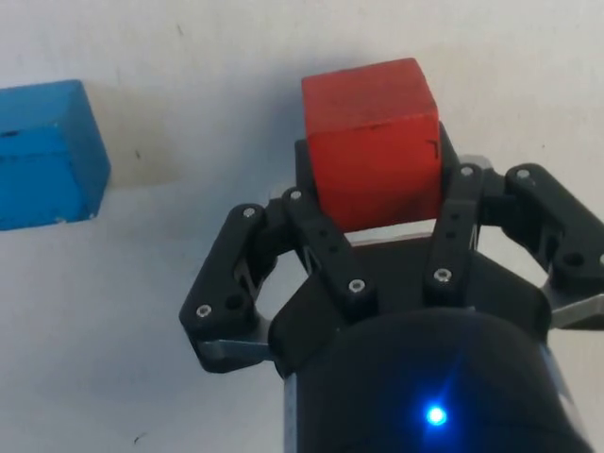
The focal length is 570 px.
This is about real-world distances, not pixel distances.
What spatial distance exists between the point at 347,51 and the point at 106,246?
6.94 inches

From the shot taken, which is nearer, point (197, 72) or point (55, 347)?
point (197, 72)

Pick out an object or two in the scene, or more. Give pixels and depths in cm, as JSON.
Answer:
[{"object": "blue cube", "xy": [42, 156], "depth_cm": 24.3}]

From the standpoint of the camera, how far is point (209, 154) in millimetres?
307

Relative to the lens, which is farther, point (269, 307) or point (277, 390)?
point (277, 390)

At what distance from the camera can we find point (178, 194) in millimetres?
321

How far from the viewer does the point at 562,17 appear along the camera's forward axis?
0.282 meters

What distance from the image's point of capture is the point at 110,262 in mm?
344

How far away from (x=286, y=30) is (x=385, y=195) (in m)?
0.116

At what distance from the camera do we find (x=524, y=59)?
0.961ft

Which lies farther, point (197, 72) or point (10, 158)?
point (197, 72)

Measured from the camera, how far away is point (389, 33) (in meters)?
0.278

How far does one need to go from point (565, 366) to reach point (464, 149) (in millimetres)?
222

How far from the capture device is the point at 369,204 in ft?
0.665

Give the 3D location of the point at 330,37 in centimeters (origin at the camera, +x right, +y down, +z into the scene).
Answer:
(1.3, -9.6, 27.7)

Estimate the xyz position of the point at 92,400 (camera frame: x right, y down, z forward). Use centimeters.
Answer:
(-15.2, 11.8, 41.5)

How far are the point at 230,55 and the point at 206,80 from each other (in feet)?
0.058

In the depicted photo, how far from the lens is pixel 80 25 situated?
0.263m
